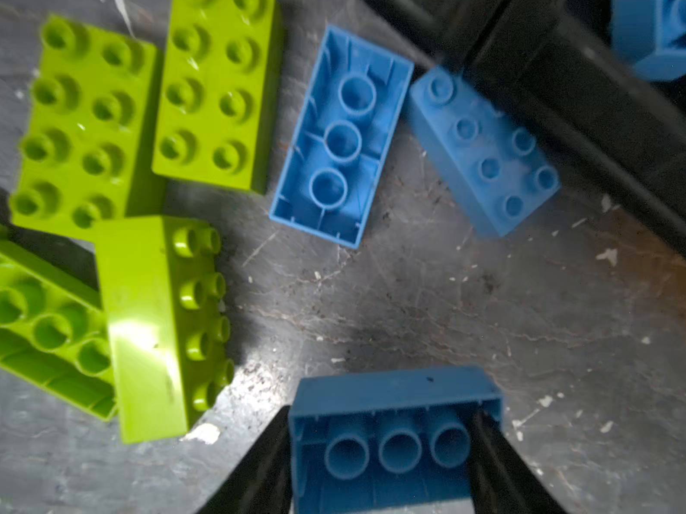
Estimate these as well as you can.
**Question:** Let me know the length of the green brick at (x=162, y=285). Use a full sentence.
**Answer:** The longest measurement of the green brick at (x=162, y=285) is around 64mm.

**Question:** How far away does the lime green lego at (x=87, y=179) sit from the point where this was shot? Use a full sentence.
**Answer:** The depth at the lime green lego at (x=87, y=179) is 94mm.

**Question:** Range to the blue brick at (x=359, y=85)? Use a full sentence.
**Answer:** Looking through the camera, the blue brick at (x=359, y=85) is about 103mm away.

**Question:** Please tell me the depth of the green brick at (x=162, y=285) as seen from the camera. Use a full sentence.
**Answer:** The distance between the lens and the green brick at (x=162, y=285) is 88mm.

